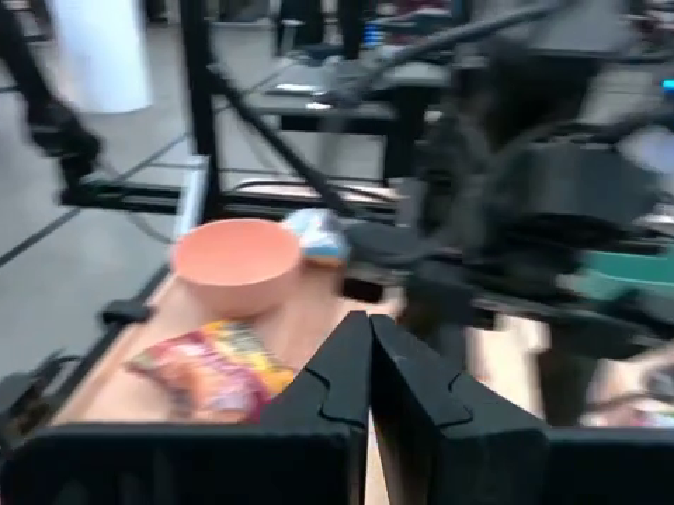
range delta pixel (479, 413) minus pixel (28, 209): -2538 mm
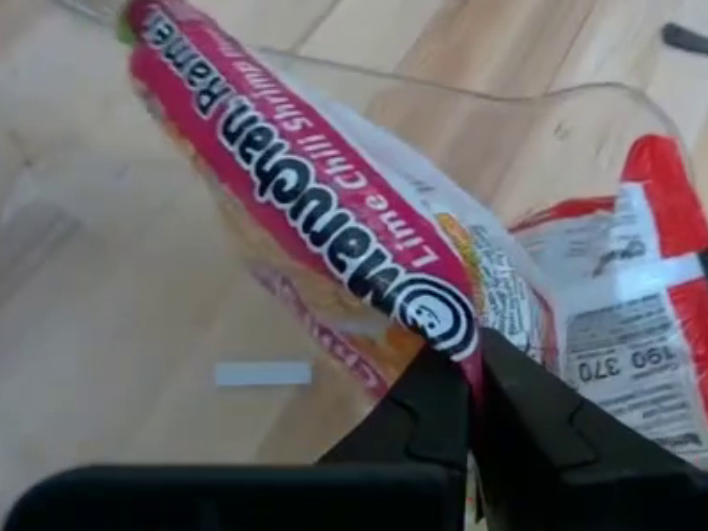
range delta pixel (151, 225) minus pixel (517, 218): -40 mm
